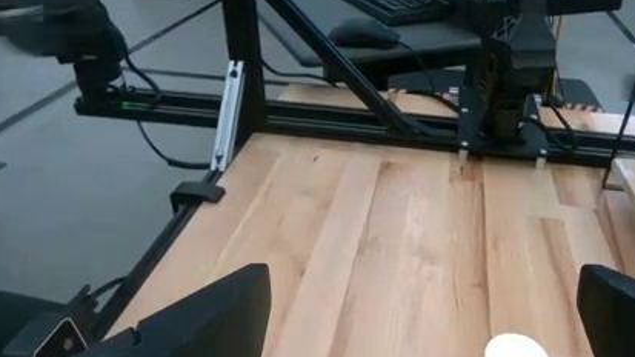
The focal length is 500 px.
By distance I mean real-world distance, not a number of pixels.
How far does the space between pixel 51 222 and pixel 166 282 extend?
1.674 m

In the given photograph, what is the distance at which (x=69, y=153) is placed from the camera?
2.387m

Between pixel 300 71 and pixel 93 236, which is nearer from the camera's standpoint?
pixel 300 71

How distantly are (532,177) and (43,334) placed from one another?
1.829ft

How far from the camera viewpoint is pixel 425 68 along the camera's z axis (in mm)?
881

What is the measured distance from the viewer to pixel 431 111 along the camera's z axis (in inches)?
31.30

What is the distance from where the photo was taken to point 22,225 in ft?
6.424

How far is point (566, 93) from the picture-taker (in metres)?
2.813

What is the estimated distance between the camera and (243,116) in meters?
0.730

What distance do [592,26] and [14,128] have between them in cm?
395.0

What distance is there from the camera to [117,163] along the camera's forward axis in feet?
7.497

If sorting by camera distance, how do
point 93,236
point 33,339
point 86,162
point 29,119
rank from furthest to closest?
point 29,119, point 86,162, point 93,236, point 33,339

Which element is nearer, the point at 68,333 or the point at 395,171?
the point at 68,333

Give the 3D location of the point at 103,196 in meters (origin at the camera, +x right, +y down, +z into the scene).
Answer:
(-0.828, 0.072, 2.087)

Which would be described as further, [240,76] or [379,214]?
[240,76]

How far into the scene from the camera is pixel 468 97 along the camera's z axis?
769 millimetres

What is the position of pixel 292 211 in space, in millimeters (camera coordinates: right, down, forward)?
(-27, 39, 597)

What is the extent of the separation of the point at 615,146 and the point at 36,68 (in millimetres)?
3363

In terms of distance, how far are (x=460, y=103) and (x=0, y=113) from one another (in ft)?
8.708

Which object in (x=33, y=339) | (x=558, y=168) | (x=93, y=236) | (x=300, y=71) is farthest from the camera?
(x=93, y=236)

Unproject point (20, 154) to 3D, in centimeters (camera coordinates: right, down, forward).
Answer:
(-129.3, -10.1, 239.0)

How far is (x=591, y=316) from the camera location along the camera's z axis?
0.095 metres

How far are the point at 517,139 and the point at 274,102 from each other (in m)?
0.366
